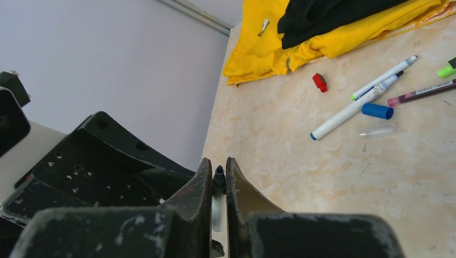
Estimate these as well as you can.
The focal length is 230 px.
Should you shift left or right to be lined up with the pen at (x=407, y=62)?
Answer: Right.
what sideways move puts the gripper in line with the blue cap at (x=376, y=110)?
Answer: Right by 0.180 m.
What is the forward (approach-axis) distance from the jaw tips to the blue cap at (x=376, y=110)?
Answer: About 0.114 m.
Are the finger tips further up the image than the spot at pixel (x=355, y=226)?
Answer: Yes.
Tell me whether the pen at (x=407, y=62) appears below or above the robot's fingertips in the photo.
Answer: Above.
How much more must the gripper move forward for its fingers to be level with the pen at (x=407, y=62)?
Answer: About 0.149 m.
